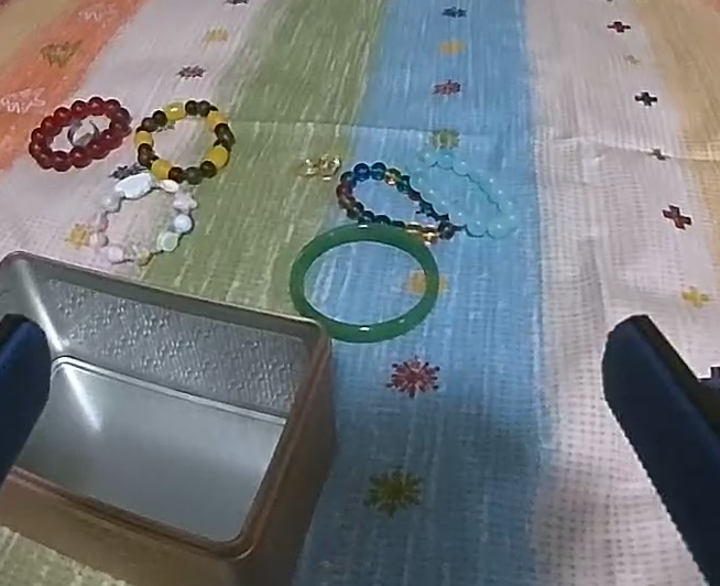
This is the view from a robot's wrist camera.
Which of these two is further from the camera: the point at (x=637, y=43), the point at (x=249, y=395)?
the point at (x=637, y=43)

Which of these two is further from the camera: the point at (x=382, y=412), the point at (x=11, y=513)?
the point at (x=382, y=412)

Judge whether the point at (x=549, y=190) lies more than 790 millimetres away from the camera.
no

